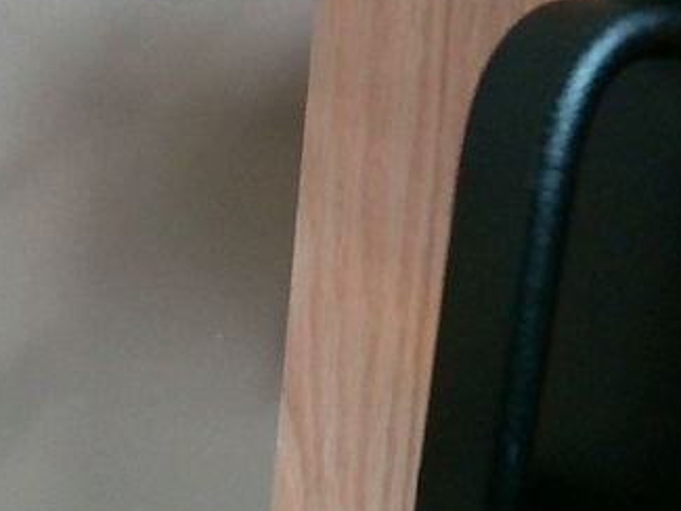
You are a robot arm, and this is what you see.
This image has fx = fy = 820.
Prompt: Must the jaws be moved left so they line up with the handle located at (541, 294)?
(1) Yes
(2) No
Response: 2

